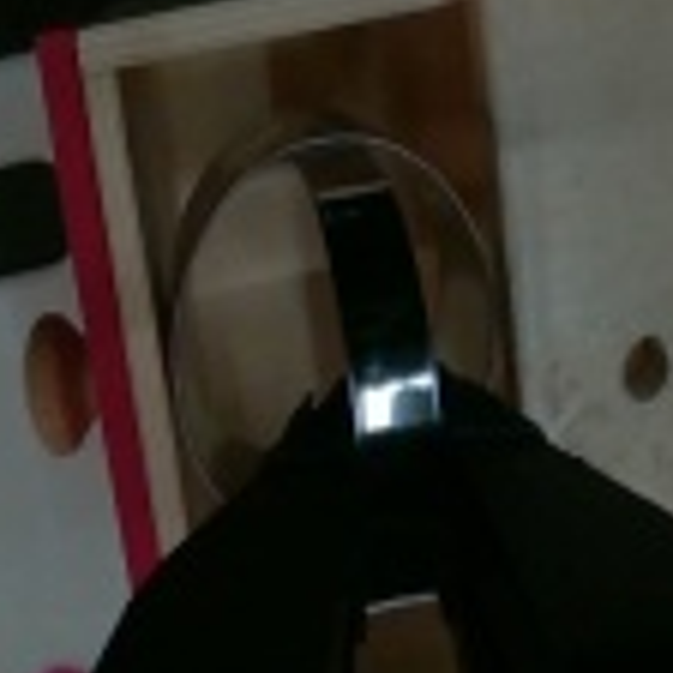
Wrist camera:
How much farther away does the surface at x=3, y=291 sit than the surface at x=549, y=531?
about 16.4 centimeters
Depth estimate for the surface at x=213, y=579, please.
about 8.7 centimeters
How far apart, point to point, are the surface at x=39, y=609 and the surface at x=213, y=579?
about 20.6 centimeters
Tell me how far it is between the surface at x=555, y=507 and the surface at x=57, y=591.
about 21.0 centimeters
